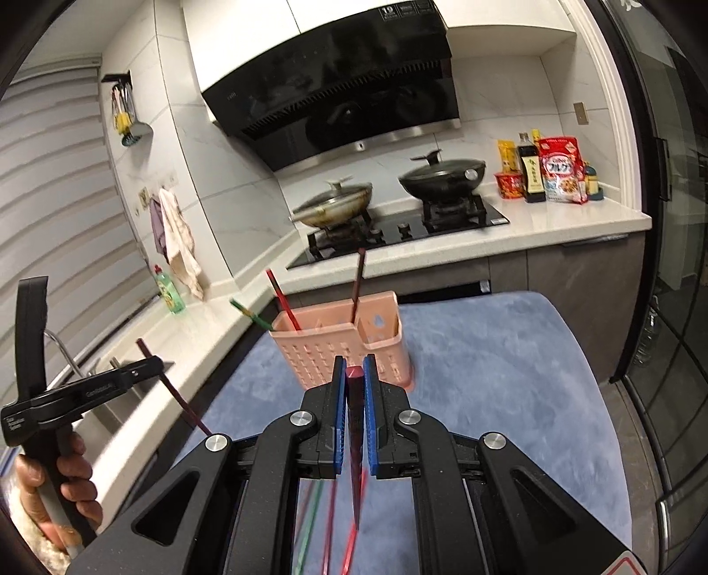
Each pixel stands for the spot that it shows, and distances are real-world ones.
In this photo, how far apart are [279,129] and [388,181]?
21.42 inches

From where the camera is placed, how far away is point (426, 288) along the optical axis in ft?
2.53

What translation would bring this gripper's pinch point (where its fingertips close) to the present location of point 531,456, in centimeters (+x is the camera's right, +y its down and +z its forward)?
(20.7, 15.3, 10.7)

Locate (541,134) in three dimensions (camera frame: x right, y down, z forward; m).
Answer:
(0.856, -0.751, 0.881)

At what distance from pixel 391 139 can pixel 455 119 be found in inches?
11.60

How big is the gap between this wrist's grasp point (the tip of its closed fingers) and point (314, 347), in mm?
256

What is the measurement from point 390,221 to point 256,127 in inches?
27.11

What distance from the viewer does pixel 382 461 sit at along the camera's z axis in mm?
61

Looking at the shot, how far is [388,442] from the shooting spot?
68mm

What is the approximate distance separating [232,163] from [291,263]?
0.50 m

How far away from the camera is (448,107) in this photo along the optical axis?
86.1 cm

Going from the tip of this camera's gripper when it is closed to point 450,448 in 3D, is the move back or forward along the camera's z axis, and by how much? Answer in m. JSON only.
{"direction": "back", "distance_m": 0.069}

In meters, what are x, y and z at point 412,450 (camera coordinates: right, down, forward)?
(0.015, 0.042, 0.066)

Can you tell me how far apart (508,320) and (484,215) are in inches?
19.04

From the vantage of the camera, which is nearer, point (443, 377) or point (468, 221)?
point (443, 377)

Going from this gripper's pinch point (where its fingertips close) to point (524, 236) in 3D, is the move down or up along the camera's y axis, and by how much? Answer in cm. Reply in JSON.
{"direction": "up", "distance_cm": 19.9}

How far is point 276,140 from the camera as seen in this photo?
3.356 feet

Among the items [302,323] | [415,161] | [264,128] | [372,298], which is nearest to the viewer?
[372,298]

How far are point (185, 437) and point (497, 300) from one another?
2.445ft

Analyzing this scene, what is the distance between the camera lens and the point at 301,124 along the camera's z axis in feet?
3.15

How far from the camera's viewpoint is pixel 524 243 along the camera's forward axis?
62.9cm

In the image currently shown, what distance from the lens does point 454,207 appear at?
0.89 m

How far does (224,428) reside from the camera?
1.393ft

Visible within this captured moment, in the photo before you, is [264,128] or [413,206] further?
[413,206]

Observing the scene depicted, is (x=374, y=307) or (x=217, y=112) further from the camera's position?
(x=217, y=112)

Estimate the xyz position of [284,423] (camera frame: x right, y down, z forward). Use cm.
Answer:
(-2.0, 3.6, 7.1)

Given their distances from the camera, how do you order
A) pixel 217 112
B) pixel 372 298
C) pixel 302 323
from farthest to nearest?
1. pixel 217 112
2. pixel 302 323
3. pixel 372 298
